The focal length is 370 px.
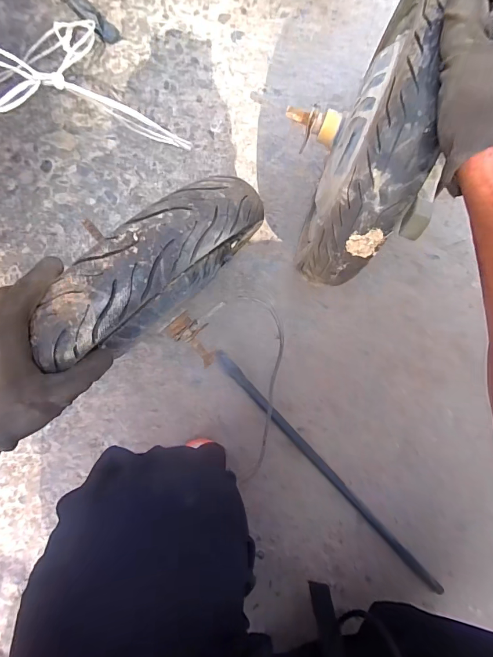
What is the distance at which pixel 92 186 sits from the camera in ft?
2.08

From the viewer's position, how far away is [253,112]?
632 mm

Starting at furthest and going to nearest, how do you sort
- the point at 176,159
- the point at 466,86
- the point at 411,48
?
the point at 176,159 → the point at 411,48 → the point at 466,86

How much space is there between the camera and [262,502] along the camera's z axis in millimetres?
630

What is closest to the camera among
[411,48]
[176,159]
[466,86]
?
[466,86]

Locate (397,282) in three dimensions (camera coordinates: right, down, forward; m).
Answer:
(0.261, -0.080, 0.636)

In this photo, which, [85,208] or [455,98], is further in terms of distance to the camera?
[85,208]

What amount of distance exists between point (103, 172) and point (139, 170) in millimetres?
62

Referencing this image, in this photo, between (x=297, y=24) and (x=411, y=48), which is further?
(x=297, y=24)

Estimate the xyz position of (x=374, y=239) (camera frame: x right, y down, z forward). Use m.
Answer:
(0.120, -0.084, 0.346)

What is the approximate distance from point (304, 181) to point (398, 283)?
0.24m

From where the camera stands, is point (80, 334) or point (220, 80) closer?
point (80, 334)

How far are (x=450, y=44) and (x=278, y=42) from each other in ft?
1.59

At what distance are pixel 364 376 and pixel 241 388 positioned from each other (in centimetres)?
21.4

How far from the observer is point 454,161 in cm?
26.1

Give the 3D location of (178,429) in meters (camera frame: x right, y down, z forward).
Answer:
(-0.120, 0.178, 0.651)

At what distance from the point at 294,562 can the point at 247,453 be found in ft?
0.66

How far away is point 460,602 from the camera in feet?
2.05

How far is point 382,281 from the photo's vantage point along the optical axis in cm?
62.8

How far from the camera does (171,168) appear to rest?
63.0 cm

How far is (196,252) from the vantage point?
1.017 feet

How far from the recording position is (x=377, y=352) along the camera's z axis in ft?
2.10

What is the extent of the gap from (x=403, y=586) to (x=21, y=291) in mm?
740
